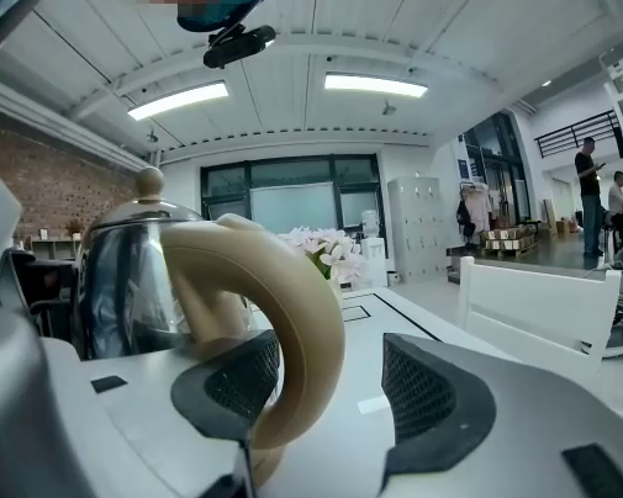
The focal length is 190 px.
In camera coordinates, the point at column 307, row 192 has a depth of 3.47 m.
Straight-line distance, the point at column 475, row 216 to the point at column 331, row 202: 3.07 m.
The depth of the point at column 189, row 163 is 3.01 m.
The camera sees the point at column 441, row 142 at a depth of 2.92 m.
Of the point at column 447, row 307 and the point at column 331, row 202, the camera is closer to the point at column 447, row 307.
